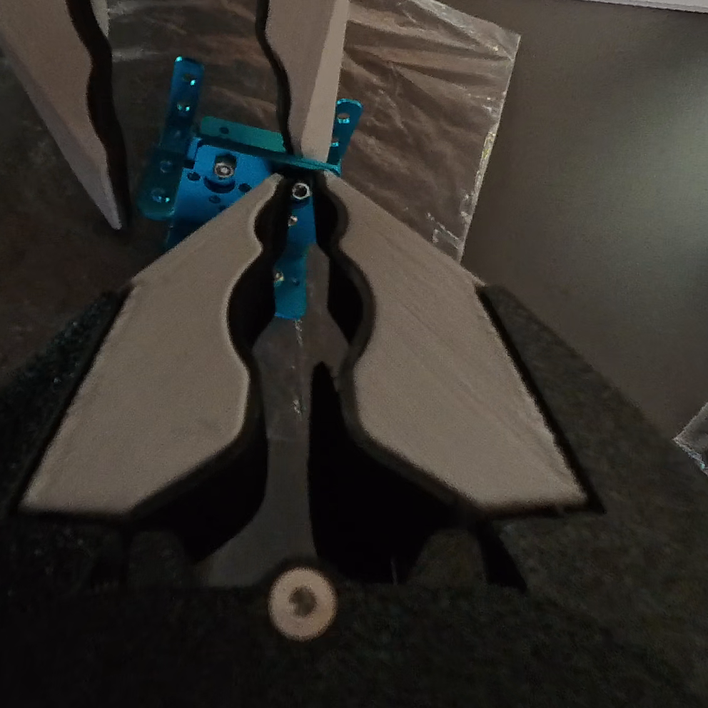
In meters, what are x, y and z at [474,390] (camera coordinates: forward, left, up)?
(0.081, -0.016, -0.003)

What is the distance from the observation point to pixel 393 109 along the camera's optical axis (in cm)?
19.6

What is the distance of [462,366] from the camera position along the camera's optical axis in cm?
8.4

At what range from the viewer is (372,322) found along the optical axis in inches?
3.53

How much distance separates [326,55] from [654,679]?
5.16 inches

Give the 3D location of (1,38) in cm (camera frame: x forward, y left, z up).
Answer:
(11.8, 8.4, 7.5)

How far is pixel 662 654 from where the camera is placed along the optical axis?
0.199ft

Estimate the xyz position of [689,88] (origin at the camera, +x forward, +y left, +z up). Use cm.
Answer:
(23.7, -14.1, 11.5)

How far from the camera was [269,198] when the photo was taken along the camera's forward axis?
0.378ft

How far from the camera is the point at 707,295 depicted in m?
0.219

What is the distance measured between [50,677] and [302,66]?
0.127m

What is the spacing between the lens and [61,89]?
0.126 m

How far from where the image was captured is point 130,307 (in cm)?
8.9

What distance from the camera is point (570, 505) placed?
0.232 feet
